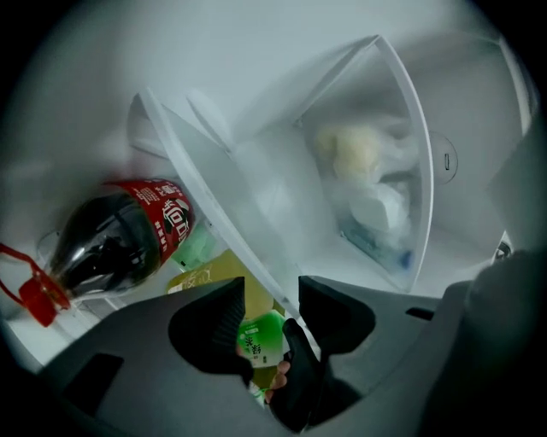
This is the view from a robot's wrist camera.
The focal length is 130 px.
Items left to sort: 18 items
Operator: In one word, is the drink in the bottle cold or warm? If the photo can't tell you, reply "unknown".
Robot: Unknown
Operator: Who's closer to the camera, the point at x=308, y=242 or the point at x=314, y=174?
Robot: point at x=314, y=174
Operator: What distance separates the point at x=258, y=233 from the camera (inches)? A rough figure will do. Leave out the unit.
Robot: 15
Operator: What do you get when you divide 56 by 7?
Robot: Dividing 56 by 7 gives 8.
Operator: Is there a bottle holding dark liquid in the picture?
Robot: Yes, there is.
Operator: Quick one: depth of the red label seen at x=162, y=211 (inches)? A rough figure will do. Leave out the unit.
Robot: 4
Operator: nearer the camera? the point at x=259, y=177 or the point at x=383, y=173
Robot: point at x=383, y=173
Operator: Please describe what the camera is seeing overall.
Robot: The view looks into a pale compartment with white dividers or bins, and the jaws of a dark gripper show at the bottom. A bottle of dark liquid lies on the left with some yellow and green packages near it. On the right, a clear plastic bag holds some pale items.
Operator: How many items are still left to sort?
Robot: 18 items
